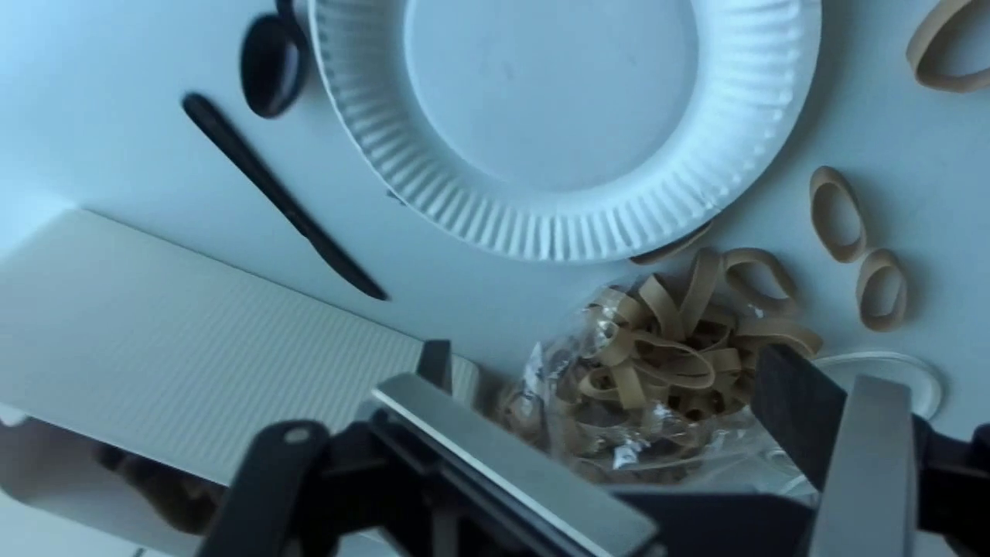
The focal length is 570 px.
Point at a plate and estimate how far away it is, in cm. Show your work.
Position in the image: (554, 93)
Edges: (346, 131), (790, 131)
Size in the image = 790 − 346 = 444 px
True size ≈ 21.6 cm
Depth = focal length × true size / size in the image = 570 × 21.6 / 444 = 27.7 cm
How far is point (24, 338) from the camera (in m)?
0.368
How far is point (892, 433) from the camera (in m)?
0.104
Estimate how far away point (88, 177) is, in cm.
42.3
